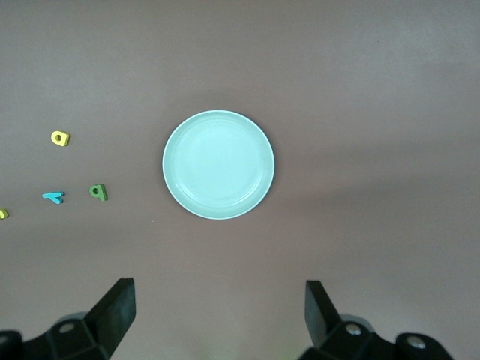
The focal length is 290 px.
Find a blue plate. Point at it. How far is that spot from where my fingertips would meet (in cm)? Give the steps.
Where the fingertips would meet: at (222, 286), depth ≈ 16.4 cm
Blue plate: at (219, 163), depth ≈ 53.6 cm
Ahead = object depth - fingertip depth = 53.6 - 16.4 = 37.2 cm
Right of the fingertips ≈ -3.1 cm
Down from the fingertips ≈ -9.3 cm
Total distance = √(ahead² + right² + down²) = √(37.2² + (-3.1)² + (-9.3)²) = 38.5 cm
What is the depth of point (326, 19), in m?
0.486
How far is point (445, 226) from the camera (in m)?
0.581
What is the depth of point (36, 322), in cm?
61.2
